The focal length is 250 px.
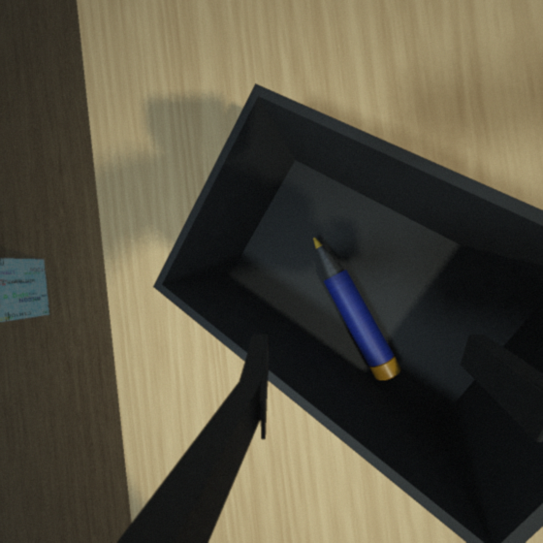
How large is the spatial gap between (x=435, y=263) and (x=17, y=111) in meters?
2.516

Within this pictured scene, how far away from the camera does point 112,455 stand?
1433 mm

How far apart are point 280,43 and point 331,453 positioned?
33.3 cm

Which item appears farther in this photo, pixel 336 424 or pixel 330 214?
pixel 330 214

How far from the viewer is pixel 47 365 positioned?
160.0 cm

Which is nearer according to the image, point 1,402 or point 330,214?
point 330,214

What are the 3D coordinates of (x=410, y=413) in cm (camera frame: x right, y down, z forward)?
(9.5, 9.7, 17.4)

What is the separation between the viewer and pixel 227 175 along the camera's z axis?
14.2 cm

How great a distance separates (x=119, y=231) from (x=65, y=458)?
81.82 inches

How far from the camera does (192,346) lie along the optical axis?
0.788 ft

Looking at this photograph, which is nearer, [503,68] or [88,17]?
[503,68]

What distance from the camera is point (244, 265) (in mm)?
218

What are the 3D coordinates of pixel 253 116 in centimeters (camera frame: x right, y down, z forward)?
(-0.9, -8.1, 13.2)

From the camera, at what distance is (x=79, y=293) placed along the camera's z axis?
149.7 centimetres

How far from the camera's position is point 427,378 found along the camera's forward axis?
0.176 m

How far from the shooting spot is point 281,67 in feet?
0.682

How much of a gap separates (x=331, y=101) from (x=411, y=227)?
11.5 cm
